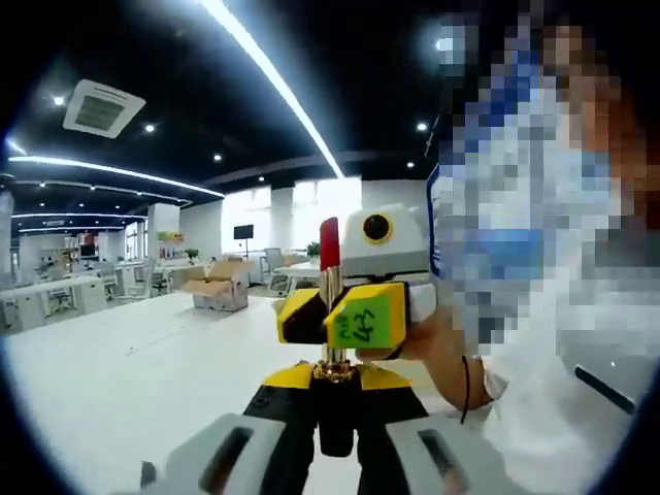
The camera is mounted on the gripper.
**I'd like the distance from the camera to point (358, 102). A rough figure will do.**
About 8 ft

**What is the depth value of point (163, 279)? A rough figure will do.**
About 12 ft

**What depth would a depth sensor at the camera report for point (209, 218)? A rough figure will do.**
About 18 ft

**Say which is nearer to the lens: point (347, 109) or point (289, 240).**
Point (347, 109)

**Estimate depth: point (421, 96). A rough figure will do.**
About 7 ft

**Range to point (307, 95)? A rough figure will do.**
About 7 ft

